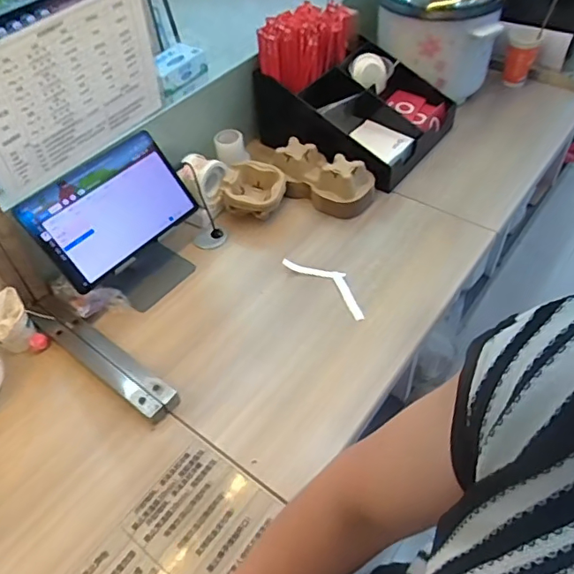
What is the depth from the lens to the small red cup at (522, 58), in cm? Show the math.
Edges: (525, 29), (518, 86)
True size across the line of sight: about 13.5 cm
Apparent size = sqrt((525 - 518)^2 + (86 - 29)^2) = 57 px
Focal length: about 510 px
Depth = focal length * true size / apparent size = 510 * 13.5 / 57 = 120.8 cm
